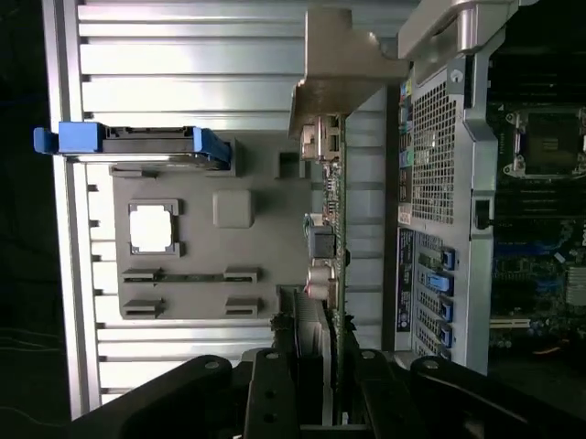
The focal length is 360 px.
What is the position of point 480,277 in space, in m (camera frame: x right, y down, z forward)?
(0.129, 0.037, 0.246)

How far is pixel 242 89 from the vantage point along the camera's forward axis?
1.286 ft

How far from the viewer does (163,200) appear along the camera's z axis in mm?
385

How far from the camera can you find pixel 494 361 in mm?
392

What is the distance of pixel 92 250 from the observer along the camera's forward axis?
408mm

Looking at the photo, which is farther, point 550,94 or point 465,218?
point 550,94

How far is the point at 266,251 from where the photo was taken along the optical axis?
0.405 m

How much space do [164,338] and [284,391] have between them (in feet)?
1.233

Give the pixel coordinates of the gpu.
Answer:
(330,211)

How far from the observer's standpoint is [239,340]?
16.53 inches

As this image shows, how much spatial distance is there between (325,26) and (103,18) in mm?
408

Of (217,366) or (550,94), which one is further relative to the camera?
(550,94)

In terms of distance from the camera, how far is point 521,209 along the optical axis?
39.1 centimetres

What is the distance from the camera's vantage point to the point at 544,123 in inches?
15.08

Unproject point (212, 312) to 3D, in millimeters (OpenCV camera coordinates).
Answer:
(-90, 100, 409)

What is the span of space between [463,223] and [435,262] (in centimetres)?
8.3

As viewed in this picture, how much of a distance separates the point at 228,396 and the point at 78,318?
39.7cm

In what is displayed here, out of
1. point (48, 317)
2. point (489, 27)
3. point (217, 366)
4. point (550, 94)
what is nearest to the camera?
point (217, 366)
